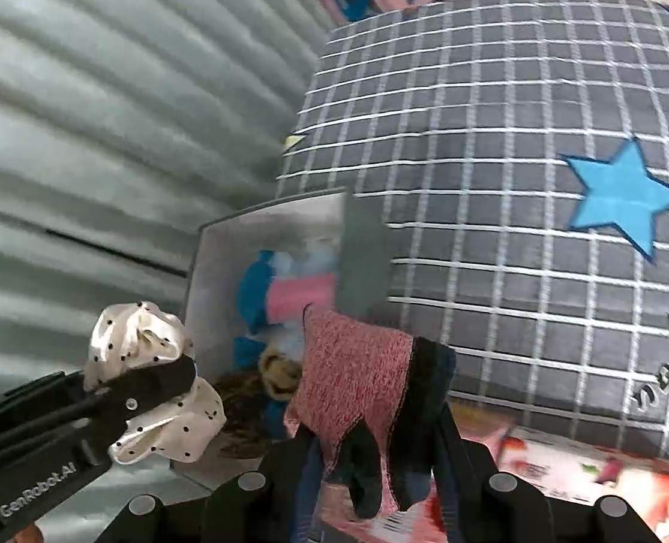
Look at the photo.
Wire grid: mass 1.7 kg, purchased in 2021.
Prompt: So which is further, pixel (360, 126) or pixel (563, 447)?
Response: Pixel (360, 126)

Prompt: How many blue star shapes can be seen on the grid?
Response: There is one blue star on the grid.

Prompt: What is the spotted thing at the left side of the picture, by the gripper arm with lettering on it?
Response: It looks like a cream fabric scrunchie with black dots.

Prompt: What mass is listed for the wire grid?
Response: 1.7 kg

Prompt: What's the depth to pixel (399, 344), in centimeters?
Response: 10.9 cm

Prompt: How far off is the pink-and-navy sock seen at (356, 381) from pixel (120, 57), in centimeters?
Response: 96.3 cm

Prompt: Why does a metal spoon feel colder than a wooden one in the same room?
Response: Metal conducts heat away from your hand faster than wood does.

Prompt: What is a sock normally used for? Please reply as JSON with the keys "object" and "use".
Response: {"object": "sock", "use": "worn on the foot to keep it warm and comfortable"}

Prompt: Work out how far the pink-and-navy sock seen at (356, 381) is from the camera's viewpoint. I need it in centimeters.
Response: 10.4 cm

